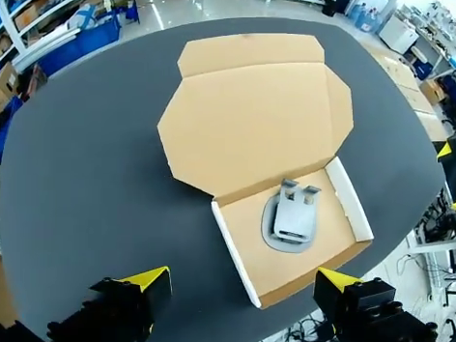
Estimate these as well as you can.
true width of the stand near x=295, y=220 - 75 mm
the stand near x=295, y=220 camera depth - 262 mm
